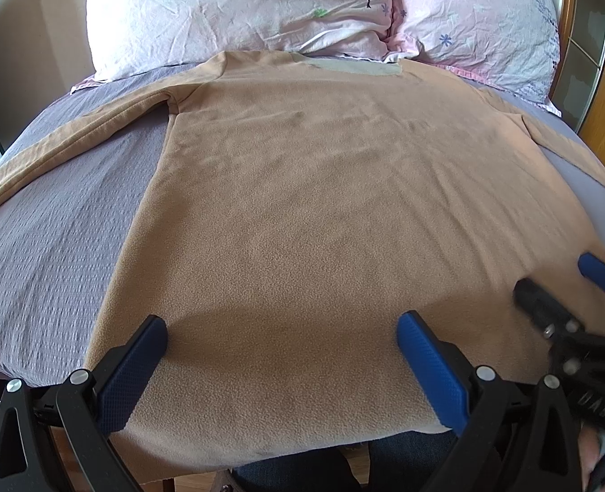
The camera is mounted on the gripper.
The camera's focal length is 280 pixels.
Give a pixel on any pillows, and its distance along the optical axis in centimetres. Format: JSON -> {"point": [239, 5], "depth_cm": 29.2}
